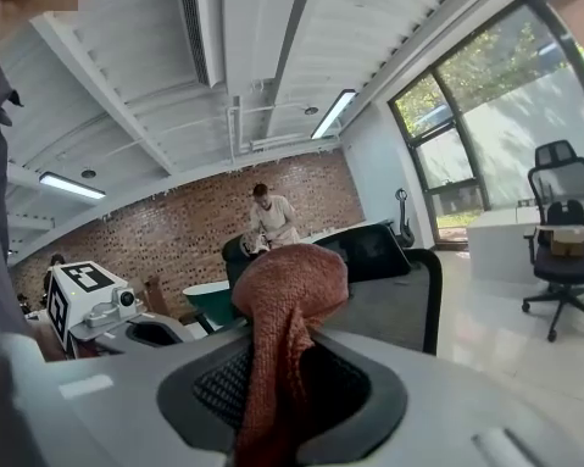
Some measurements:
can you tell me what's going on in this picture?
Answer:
a reddish textured cloth hangs in front of the camera in a bright office, with a person in a light top by a brick wall, a white box with black markings on the left and large windows on the right.
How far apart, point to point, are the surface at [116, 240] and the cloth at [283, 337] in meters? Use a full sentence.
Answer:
The straight-line distance between the surface at [116, 240] and the cloth at [283, 337] is 4.13 metres.
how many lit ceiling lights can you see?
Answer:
there are two lit ceiling lights.
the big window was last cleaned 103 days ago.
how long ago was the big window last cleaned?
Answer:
it was last cleaned 103 days ago.
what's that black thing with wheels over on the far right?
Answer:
an office chair
